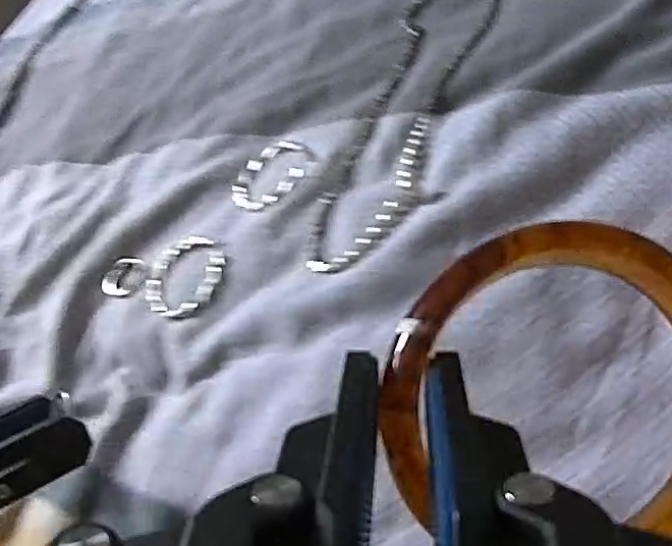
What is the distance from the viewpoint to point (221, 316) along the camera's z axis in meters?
0.25

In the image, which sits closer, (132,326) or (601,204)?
(601,204)

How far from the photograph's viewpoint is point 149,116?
15.16 inches

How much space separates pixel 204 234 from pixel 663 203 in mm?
197

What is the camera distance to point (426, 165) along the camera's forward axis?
0.24 m

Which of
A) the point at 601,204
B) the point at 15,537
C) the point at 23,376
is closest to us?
the point at 601,204

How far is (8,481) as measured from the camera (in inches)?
6.62

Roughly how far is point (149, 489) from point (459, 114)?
19.4cm

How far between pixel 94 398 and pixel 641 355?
0.22m

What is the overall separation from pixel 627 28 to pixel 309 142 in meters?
0.15

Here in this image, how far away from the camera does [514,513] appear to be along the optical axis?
7.7 centimetres

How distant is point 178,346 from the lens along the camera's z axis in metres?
0.25

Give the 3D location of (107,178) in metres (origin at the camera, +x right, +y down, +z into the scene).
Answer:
(-0.142, -0.055, 0.365)

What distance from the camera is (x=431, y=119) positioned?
257 mm

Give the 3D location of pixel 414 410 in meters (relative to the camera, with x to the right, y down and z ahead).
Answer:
(0.015, 0.026, 0.117)

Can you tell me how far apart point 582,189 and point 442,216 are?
0.05 meters

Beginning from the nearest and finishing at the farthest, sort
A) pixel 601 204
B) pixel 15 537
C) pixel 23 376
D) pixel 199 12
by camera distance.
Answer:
pixel 601 204, pixel 15 537, pixel 23 376, pixel 199 12

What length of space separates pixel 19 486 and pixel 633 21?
29.4 centimetres

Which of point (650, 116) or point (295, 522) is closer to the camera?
point (295, 522)

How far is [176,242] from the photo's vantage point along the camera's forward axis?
0.962 ft

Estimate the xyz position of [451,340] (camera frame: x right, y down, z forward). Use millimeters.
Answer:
(36, 22, 195)

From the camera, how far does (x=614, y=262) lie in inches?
4.73

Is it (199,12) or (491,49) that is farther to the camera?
(199,12)
